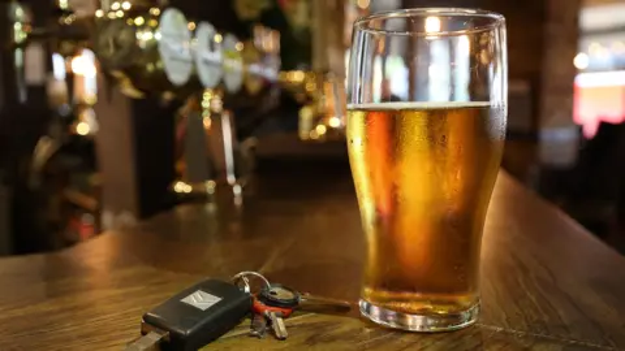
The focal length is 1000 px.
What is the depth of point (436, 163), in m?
0.483
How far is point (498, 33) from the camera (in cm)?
49.6
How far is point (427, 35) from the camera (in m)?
0.505
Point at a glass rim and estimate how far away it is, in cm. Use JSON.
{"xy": [431, 12], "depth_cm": 50.6}
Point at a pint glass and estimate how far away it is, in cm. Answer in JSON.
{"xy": [425, 159], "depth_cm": 48.3}
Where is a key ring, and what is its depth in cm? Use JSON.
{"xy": [248, 281], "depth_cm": 52.8}
